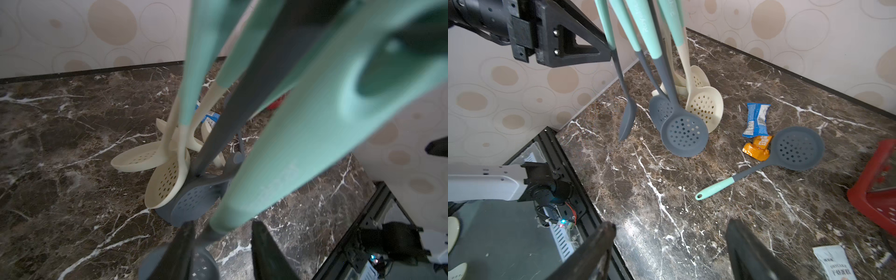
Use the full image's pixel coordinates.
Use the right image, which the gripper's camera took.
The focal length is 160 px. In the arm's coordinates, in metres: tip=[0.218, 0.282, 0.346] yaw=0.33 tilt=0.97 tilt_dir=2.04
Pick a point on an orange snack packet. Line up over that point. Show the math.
Orange snack packet: pixel (756, 148)
Where the gripper would land: (699, 229)
Offset right in the image ≈ 0.167 m
Offset up in the image ≈ 0.181 m
Image right, in the arm's axes = (cos(yaw), sin(yaw)) = (cos(0.33), sin(0.33)) = (0.946, 0.324)
Image up, in the arm's axes = (-sin(yaw), cos(yaw)) = (-0.324, 0.946)
Move = offset right × image right + offset up × image up = 0.167 × (0.946, 0.324) + 0.181 × (-0.324, 0.946) = (0.099, 0.225) m
Target = tip + move = (0.218, 0.282) + (0.099, 0.225) = (0.317, 0.507) m
Length of the move = √(0.099² + 0.225²) = 0.246 m
Lined up already (within 0.02 m)? 0.246 ≥ 0.02, so no
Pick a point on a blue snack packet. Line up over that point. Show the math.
Blue snack packet: pixel (756, 120)
Where the gripper would land: (699, 229)
Offset right in the image ≈ 0.177 m
Offset up in the image ≈ 0.251 m
Image right, in the arm's axes = (cos(yaw), sin(yaw)) = (cos(0.33), sin(0.33)) = (0.946, 0.324)
Image up, in the arm's axes = (-sin(yaw), cos(yaw)) = (-0.324, 0.946)
Move = offset right × image right + offset up × image up = 0.177 × (0.946, 0.324) + 0.251 × (-0.324, 0.946) = (0.086, 0.295) m
Target = tip + move = (0.218, 0.282) + (0.086, 0.295) = (0.304, 0.577) m
Length of the move = √(0.086² + 0.295²) = 0.307 m
Lined up already (within 0.02 m)? 0.307 ≥ 0.02, so no
